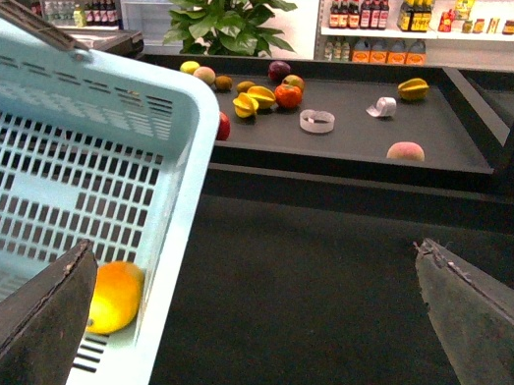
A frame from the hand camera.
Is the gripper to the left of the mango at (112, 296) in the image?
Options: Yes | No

No

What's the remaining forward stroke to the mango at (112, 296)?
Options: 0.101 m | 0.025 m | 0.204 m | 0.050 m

0.204 m

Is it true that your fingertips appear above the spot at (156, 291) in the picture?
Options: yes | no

yes

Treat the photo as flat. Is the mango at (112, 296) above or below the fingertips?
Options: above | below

below

